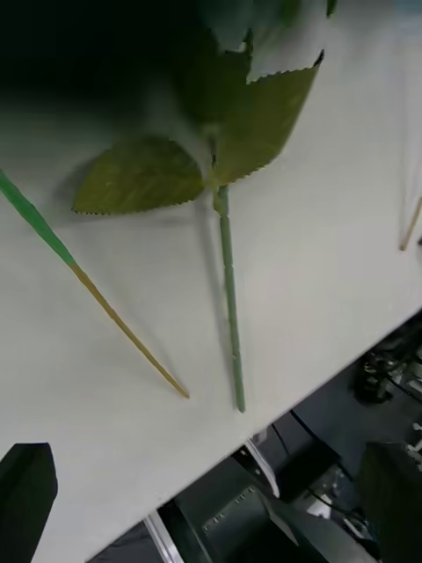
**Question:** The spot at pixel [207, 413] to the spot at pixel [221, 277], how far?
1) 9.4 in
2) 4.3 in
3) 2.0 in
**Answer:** 2

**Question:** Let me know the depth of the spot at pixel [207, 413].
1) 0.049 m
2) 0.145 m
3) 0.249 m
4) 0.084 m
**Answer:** 3

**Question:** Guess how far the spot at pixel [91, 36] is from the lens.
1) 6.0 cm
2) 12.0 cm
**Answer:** 2

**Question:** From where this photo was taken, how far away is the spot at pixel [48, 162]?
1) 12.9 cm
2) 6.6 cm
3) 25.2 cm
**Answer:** 1

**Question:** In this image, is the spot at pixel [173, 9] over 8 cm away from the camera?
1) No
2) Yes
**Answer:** 2

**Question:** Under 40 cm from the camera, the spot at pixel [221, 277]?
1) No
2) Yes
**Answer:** 2

